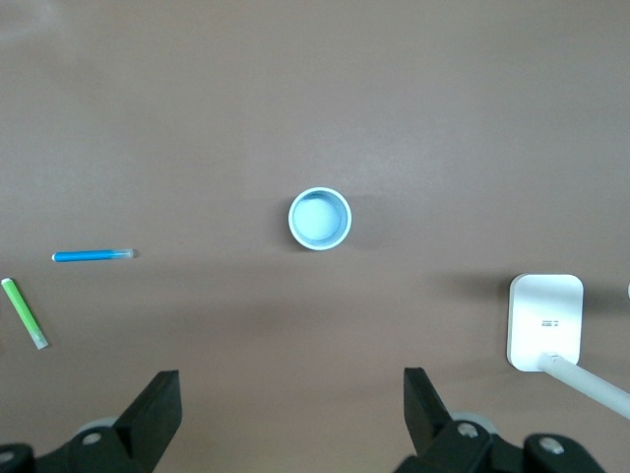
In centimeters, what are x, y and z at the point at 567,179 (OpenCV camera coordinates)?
(42.0, -9.8, 63.5)

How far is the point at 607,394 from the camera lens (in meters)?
0.492

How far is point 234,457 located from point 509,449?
689 mm

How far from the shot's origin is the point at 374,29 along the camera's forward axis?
2.009 ft

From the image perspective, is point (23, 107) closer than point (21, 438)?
Yes

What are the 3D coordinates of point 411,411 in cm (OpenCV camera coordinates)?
(3.4, 6.3, 13.7)

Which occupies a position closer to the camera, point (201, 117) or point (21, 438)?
point (201, 117)

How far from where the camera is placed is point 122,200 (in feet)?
2.075

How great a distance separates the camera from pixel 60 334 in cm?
65.0

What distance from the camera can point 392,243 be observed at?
64.2 centimetres

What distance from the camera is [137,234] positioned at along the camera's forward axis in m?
0.637

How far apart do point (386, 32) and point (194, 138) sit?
0.357 m

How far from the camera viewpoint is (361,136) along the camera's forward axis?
627 mm

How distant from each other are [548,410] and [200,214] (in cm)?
69.6

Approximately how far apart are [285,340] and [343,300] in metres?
0.120

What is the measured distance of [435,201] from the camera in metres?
0.637

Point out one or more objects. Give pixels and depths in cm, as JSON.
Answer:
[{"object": "light blue translucent plastic cup", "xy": [321, 219], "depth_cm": 63.1}]

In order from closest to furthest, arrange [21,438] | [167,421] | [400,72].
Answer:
[167,421], [400,72], [21,438]
